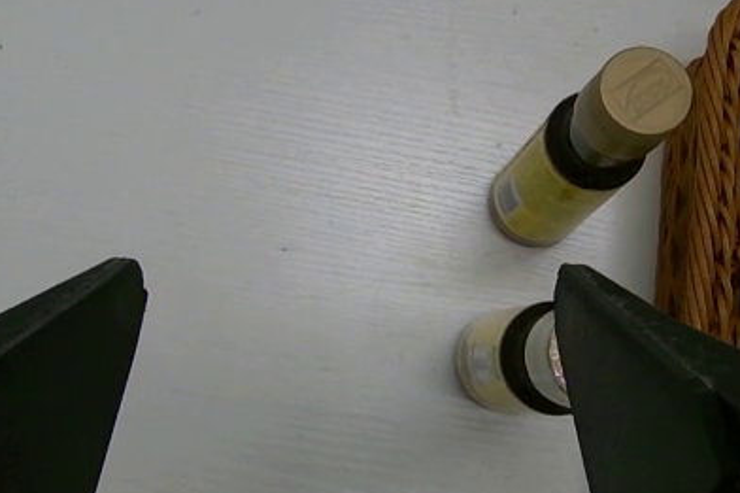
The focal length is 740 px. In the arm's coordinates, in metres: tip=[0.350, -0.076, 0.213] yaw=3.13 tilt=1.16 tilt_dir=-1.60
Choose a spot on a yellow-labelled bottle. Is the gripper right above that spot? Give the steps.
Yellow-labelled bottle: pixel (597, 136)
Going straight down, the gripper lands at: (342, 350)
Gap right in the picture ≈ 0.076 m
Gap up in the picture ≈ 0.055 m
Picture right, in the arm's axes = (cos(yaw), sin(yaw)) = (cos(3.13), sin(3.13)) = (-1.000, 0.012)
Picture up, in the arm's axes = (-sin(yaw), cos(yaw)) = (-0.012, -1.000)
Move = gap right · picture right + gap up · picture up = 0.076 · (-1.000, 0.012) + 0.055 · (-0.012, -1.000) = (-0.077, -0.054) m
New position = tip + move = (0.350, -0.076) + (-0.077, -0.054) = (0.273, -0.130) m
Length of the move = √((-0.077)² + (-0.054)²) = 0.094 m
Lined up (within 0.02 m)? 0.094 ≥ 0.02, so no
